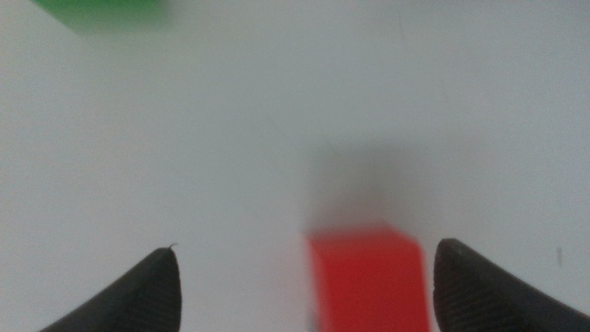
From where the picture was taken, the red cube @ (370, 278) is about 19.6 cm away.
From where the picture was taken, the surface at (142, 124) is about 23.5 cm away.
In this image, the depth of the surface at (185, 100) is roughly 23.6 cm.
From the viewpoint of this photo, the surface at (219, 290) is 24.1 cm away.
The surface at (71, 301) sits 23.5 cm from the camera.
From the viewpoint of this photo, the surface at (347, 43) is 24.0 cm away.
